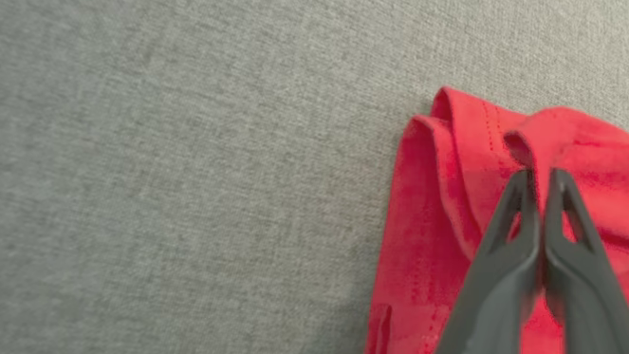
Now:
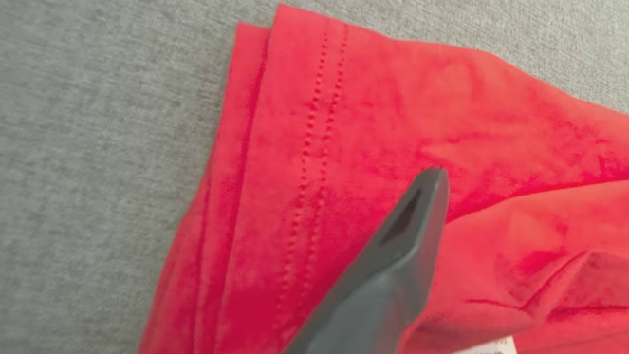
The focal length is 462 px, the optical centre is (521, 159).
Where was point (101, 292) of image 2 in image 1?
out of view
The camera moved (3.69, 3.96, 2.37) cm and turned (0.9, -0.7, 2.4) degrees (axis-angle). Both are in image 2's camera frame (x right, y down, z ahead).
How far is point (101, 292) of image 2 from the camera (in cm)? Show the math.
Match in image 1: out of view, so can't triangulate
Depth by eye ≈ 10.1 cm
